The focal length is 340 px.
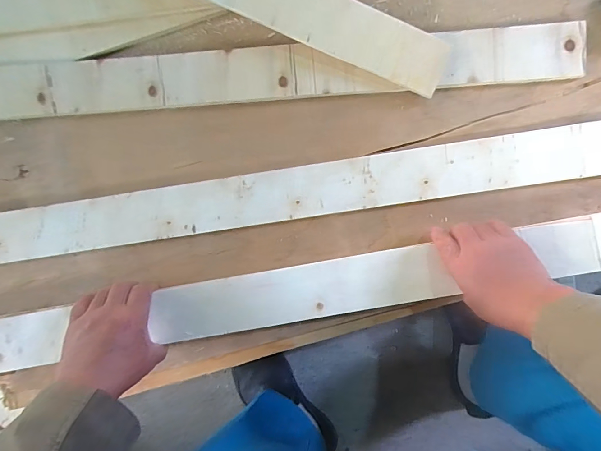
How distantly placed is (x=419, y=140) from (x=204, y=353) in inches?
16.69

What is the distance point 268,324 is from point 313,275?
0.285 ft

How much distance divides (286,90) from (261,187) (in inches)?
5.50

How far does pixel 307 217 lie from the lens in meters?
0.477

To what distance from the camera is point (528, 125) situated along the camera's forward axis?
444mm

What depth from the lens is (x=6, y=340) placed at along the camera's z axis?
1.612 ft

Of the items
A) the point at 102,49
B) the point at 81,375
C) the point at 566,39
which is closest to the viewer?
the point at 81,375

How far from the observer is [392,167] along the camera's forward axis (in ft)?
1.490

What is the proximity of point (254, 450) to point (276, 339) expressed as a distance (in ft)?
0.439

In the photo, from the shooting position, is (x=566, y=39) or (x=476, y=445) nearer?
(x=566, y=39)

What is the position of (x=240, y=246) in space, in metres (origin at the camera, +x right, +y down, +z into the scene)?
(-0.083, 0.030, 0.503)

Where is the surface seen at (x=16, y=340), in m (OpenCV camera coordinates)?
(-0.367, 0.150, 0.486)

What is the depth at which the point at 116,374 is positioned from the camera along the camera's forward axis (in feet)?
1.261

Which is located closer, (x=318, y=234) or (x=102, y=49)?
(x=318, y=234)

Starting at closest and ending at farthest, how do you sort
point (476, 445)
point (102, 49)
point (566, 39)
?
point (566, 39), point (102, 49), point (476, 445)

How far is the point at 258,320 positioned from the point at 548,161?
17.18 inches

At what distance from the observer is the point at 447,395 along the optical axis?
0.628m

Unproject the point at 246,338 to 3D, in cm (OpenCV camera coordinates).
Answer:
(-7.4, 16.1, 50.0)

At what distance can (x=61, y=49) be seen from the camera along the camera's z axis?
540 mm

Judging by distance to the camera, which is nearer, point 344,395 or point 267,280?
point 267,280

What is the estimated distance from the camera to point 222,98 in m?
0.503

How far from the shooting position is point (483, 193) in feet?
1.475

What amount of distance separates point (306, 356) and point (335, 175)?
35.9 cm
